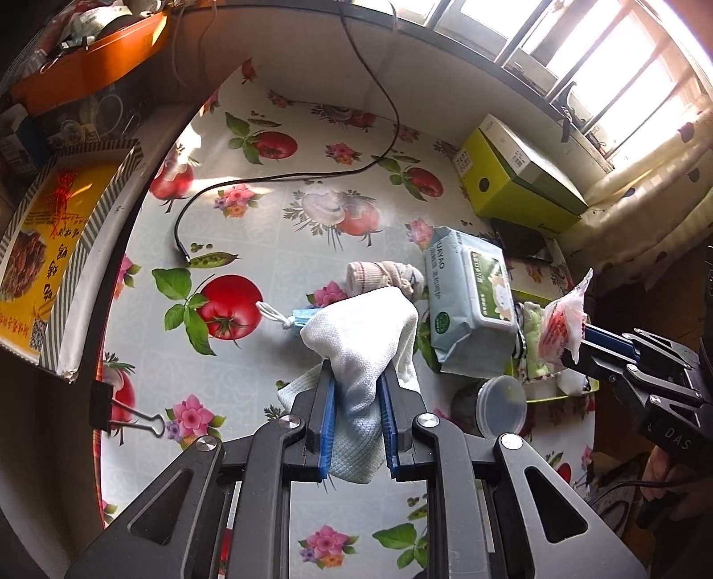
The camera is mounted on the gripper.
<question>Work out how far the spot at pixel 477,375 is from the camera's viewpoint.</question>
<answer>27.3 cm</answer>
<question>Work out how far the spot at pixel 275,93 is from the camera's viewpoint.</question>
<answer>37.9 cm</answer>
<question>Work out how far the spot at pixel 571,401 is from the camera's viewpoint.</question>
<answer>34.8 cm</answer>
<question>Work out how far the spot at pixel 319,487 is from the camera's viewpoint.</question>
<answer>21.1 cm</answer>
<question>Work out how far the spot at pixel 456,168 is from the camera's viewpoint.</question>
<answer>46.5 cm</answer>
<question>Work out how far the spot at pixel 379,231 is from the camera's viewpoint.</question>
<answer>34.1 cm</answer>
